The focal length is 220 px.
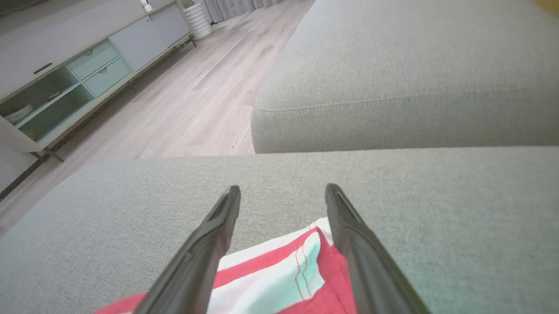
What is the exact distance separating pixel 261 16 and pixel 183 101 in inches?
78.20

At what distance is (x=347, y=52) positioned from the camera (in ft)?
1.286

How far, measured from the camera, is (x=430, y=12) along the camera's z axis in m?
0.392

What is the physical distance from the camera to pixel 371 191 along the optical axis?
0.559 feet

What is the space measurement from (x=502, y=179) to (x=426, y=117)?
200 millimetres

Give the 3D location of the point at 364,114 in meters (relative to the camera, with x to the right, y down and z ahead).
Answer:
(0.135, -0.096, 0.346)

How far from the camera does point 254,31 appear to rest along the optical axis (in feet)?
7.480

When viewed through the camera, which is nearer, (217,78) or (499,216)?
(499,216)

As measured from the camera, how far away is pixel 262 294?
0.133 meters

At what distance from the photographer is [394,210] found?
152mm

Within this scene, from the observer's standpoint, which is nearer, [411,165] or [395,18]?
[411,165]

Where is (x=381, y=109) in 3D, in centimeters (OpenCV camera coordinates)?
(15.8, -10.2, 33.4)

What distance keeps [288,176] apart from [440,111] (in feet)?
0.850

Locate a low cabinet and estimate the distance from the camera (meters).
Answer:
(65, 74), 1.536 meters

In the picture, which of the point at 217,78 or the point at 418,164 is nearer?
the point at 418,164

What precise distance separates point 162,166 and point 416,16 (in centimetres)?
52.6

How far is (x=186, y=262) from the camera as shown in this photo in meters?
0.066

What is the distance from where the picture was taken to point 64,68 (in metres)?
1.509
